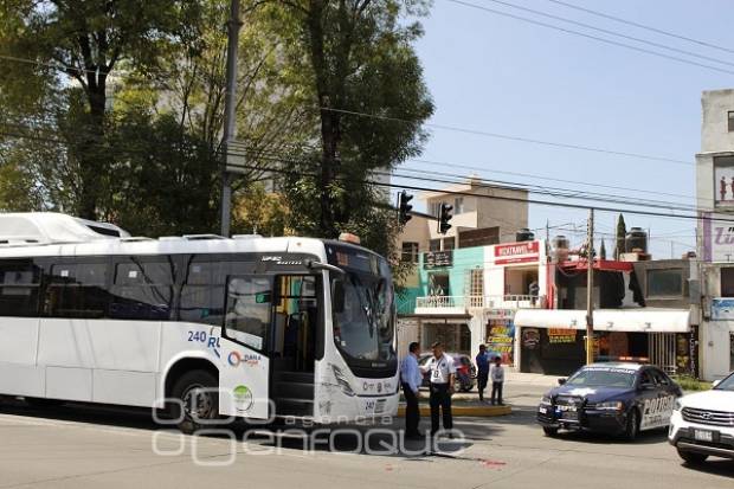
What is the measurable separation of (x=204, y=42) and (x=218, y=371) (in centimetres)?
1276

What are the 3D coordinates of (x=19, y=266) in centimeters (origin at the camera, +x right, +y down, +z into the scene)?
(-720, 47, 1645)

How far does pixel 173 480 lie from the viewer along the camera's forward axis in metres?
9.21

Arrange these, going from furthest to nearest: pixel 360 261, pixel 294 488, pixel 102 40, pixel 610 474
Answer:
pixel 102 40 → pixel 360 261 → pixel 610 474 → pixel 294 488

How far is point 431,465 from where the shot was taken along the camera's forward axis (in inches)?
436

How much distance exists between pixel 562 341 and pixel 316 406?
33.5m

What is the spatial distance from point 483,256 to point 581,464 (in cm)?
3789

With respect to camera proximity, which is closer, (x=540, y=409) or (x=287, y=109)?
(x=540, y=409)

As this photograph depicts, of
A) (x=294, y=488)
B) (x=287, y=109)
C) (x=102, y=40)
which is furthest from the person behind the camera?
(x=287, y=109)

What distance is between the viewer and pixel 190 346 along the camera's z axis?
1385 cm

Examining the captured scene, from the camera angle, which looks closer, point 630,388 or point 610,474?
point 610,474

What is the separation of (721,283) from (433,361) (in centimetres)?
2844

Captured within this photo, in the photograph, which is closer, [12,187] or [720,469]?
[720,469]

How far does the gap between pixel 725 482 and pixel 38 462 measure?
8.83 meters

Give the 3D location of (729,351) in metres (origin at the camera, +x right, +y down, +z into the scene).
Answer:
(17.26, 5.07, 37.75)

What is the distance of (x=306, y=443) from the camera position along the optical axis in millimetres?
13234

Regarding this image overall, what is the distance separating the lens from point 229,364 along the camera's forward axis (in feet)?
43.7

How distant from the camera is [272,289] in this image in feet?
43.4

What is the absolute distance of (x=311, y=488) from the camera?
9.07 meters

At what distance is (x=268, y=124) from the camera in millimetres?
26078

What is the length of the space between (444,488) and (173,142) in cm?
1342

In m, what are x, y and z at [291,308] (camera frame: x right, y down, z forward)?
(-1.25, 1.06, 13.19)

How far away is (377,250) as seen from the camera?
2131cm
